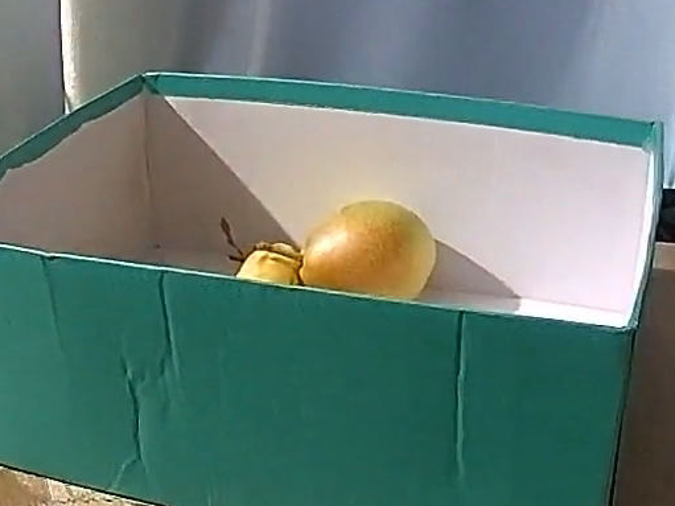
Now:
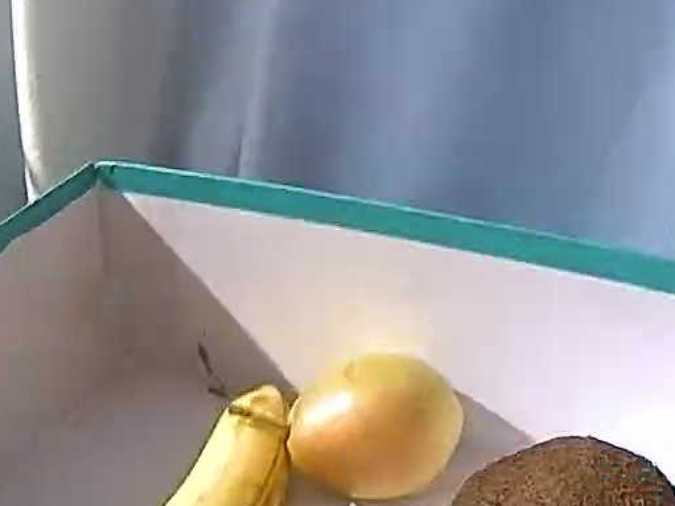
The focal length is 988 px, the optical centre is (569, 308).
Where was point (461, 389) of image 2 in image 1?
[434, 234]
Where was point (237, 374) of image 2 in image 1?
[252, 240]
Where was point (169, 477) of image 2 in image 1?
hidden
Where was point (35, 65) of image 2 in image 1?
[78, 20]
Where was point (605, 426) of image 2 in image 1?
[547, 256]
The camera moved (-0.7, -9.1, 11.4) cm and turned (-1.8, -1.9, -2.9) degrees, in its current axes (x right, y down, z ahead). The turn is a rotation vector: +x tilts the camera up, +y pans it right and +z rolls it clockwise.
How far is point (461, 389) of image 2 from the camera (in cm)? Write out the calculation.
In image 1: (434, 234)
Lens distortion: small
Without the rotation = (434, 234) rotated by (1.8, 1.9, 2.9) degrees = (472, 197)
Shift in y = 197 - 389 = -192 px
Pixels from centre = 197 - 308 = -111 px
Depth = (focal length * move down - pixels from centre * move ahead) / shift = (988 * (-9.1) - (-111) * 11.4) / (-192) = (-8990.8 - (-1265.4)) / (-192) = -7725.4 / (-192) = 40.2 cm
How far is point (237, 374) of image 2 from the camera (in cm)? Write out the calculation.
In image 1: (252, 240)
Lens distortion: too large to triangulate
Estimated depth: about 42.7 cm
